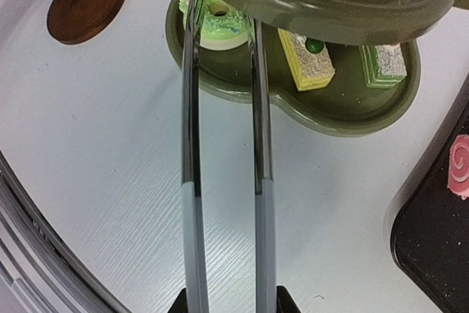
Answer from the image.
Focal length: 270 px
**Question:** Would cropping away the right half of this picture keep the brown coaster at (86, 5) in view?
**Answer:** yes

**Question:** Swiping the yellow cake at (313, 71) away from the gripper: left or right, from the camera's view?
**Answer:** right

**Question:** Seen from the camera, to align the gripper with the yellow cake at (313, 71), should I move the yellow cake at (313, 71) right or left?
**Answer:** left

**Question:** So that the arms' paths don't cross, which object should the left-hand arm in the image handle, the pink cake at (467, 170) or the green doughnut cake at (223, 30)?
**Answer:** the green doughnut cake

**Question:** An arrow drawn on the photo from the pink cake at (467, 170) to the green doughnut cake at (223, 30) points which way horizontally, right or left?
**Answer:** left

